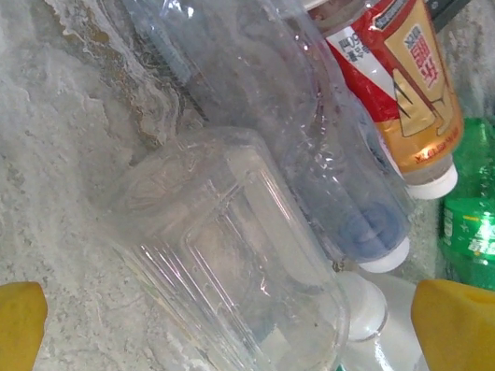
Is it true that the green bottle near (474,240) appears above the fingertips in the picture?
yes
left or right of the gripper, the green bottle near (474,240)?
right
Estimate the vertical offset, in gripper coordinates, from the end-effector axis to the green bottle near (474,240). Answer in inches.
3.6 in down
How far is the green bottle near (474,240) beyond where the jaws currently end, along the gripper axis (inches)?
around 5.6 in
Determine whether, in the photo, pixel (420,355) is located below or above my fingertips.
below
